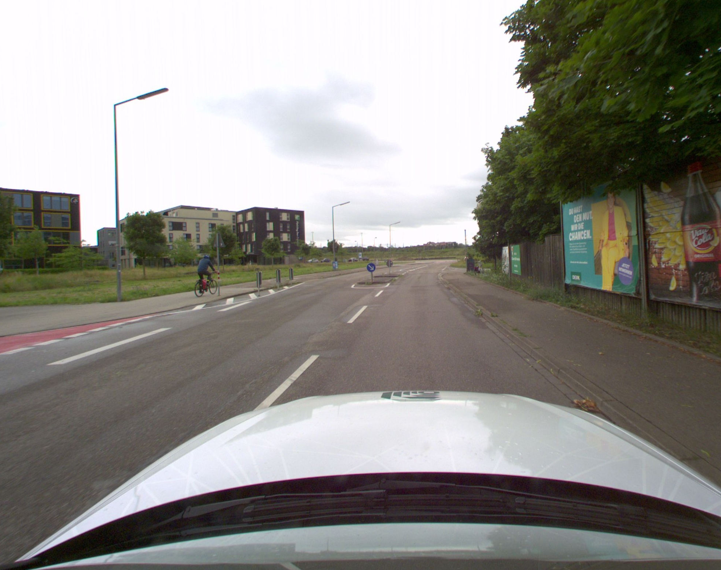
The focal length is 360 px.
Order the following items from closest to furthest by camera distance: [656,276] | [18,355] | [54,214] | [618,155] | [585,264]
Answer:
1. [618,155]
2. [656,276]
3. [18,355]
4. [585,264]
5. [54,214]

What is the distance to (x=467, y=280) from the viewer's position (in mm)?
20866

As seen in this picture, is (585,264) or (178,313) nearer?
(585,264)

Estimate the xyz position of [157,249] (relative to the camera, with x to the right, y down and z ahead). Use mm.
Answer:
(-19831, -3636, 38258)

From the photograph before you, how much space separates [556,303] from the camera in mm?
9264

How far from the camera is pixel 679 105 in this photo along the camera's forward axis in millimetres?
1980

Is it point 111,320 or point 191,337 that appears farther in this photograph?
point 111,320

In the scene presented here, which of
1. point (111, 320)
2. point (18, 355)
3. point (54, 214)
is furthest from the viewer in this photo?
point (54, 214)

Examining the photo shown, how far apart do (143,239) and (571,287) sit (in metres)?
39.2

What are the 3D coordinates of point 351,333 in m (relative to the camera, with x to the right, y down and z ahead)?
(-0.15, 0.98, 7.62)

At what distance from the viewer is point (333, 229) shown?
154 feet

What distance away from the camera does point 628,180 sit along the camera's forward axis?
17.3 ft

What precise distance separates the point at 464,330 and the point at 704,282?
4107 mm

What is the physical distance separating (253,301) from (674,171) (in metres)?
14.3

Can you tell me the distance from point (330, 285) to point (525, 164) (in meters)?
17.5

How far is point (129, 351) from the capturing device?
7.11 m

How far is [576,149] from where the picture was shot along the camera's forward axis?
5048 millimetres

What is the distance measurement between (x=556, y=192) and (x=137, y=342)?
30.4 ft

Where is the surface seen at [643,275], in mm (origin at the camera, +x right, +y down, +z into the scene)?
(5525, -166, 6317)

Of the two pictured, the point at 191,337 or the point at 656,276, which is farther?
the point at 191,337

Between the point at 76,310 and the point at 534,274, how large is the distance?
17363mm

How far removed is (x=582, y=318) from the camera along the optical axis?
728 cm

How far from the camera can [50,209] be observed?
3008 inches
